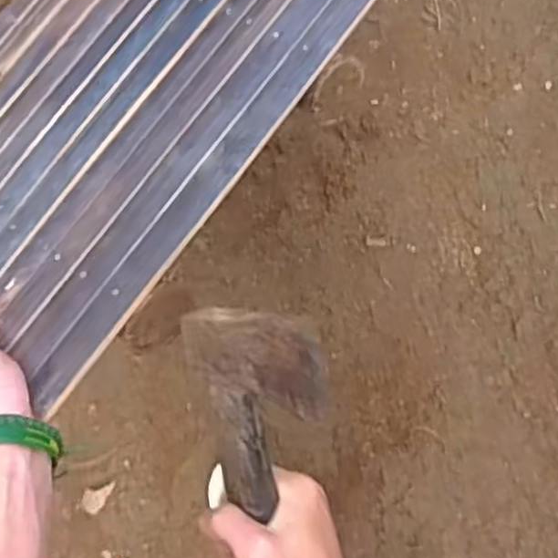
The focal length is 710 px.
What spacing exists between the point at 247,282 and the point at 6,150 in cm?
57.8

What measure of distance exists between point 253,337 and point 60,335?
0.138 m

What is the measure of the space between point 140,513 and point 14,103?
0.735m

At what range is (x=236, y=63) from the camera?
1.782ft

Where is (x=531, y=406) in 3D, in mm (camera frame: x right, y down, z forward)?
(384, 186, 1107)

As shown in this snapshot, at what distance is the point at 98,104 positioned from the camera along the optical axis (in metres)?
0.577

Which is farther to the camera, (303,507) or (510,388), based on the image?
(510,388)

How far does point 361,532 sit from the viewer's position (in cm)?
112.9

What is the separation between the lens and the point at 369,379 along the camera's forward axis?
1120 mm

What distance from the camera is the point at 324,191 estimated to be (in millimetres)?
1113

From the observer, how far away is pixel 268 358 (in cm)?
44.8

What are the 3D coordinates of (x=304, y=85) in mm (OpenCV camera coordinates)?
(20, -146, 515)

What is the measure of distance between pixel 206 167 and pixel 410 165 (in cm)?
65.8

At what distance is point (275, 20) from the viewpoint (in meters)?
0.546

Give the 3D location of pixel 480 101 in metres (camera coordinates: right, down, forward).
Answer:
(0.322, -0.284, 1.091)

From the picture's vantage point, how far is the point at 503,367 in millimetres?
1107

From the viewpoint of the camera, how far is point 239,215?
1128 mm

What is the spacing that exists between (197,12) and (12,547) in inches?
16.17

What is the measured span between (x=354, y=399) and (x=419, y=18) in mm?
610
